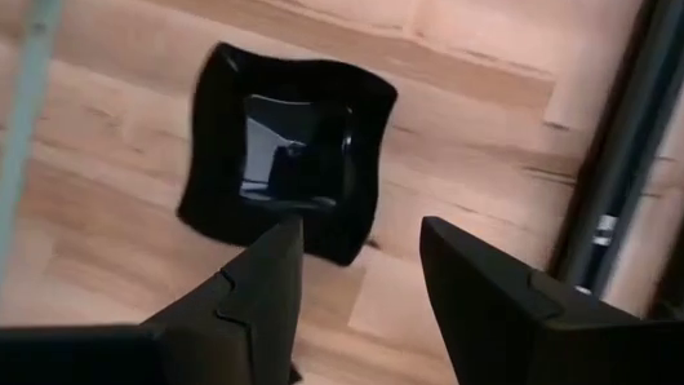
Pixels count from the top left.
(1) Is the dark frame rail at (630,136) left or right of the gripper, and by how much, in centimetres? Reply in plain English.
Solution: In the left-right direction, the dark frame rail at (630,136) is displaced from the claw by 13.0 centimetres right.
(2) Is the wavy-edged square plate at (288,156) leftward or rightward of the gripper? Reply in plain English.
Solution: Horizontally, the wavy-edged square plate at (288,156) is offset from the gripper to the left.
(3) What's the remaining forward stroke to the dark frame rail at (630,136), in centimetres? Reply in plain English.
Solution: In the gripper's forward direction, the gap from the tips to the dark frame rail at (630,136) measures 8.9 centimetres.
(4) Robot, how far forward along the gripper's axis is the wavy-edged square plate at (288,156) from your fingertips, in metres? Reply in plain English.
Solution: Counting only the direction the gripper points, the wavy-edged square plate at (288,156) is ahead of the jaw tips by 0.111 metres.
